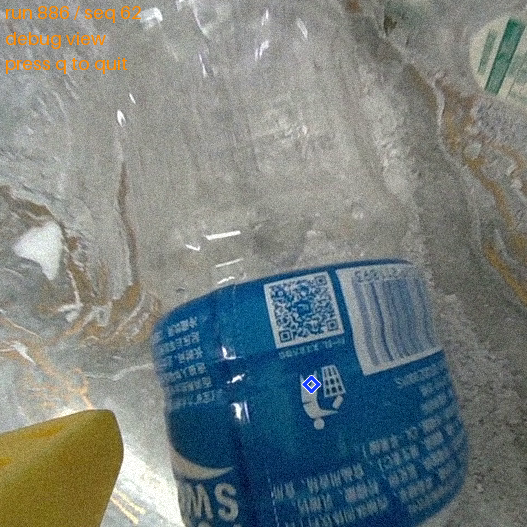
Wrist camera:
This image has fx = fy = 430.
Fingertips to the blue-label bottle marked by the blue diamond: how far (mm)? 30mm.
